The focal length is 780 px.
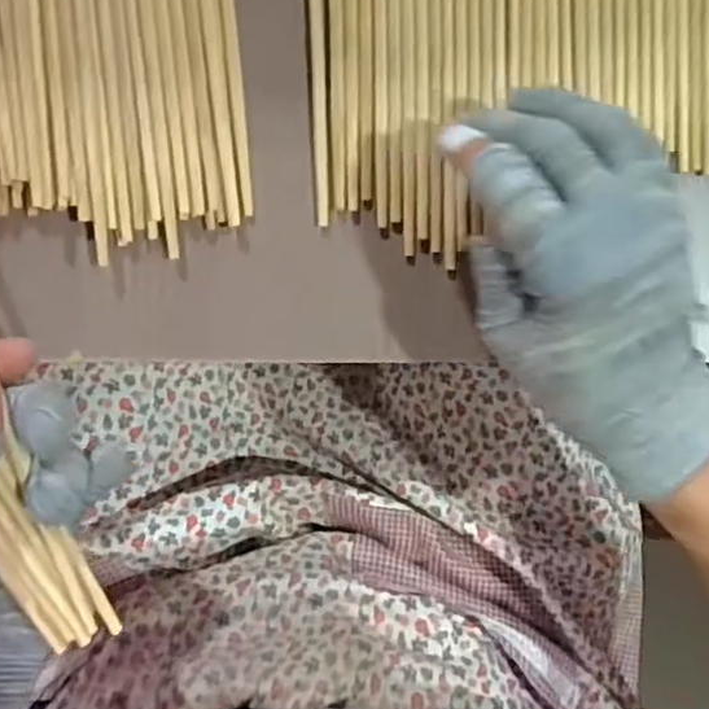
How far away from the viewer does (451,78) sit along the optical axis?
330 mm

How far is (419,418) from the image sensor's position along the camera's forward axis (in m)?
0.438

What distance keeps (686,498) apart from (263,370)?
25.9 centimetres

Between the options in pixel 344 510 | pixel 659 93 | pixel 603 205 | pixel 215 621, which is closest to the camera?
pixel 603 205

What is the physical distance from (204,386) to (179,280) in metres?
0.121

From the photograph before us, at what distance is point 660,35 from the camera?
0.331 meters

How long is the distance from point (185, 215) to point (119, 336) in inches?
2.34

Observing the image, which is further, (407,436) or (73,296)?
(407,436)

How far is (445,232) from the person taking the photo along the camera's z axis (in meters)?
0.338

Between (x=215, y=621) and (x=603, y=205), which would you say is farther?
(x=215, y=621)

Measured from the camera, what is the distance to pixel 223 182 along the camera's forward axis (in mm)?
330

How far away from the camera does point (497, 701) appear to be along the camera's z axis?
372mm

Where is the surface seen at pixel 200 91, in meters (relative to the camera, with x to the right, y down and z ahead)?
(-0.065, -0.112, 0.323)

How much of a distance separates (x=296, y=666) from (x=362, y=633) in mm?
35

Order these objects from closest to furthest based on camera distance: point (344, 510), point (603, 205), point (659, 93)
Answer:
point (603, 205)
point (659, 93)
point (344, 510)

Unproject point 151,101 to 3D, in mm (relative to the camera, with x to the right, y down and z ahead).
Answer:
(-85, -107, 321)

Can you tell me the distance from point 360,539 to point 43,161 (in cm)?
24.9

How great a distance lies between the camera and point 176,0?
1.039ft

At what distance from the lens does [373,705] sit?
0.351 metres

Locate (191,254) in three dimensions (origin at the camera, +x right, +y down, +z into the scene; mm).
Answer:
(-70, -44, 337)

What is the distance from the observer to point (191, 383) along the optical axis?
443mm

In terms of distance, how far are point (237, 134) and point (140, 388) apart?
0.157m
